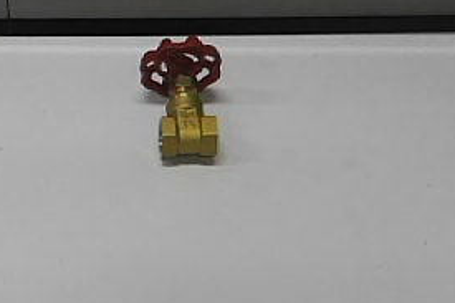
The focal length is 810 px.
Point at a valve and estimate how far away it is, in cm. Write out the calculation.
Position in the image: (177, 72)
Edge pixels: (181, 42), (181, 158)
Size in pixels = 158 - 42 = 116 px
True size: about 7.3 cm
Depth = focal length * true size / size in pixels = 810 * 7.3 / 116 = 51.0 cm
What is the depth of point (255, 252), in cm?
44.4
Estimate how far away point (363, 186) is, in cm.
48.2
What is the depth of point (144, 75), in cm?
51.7
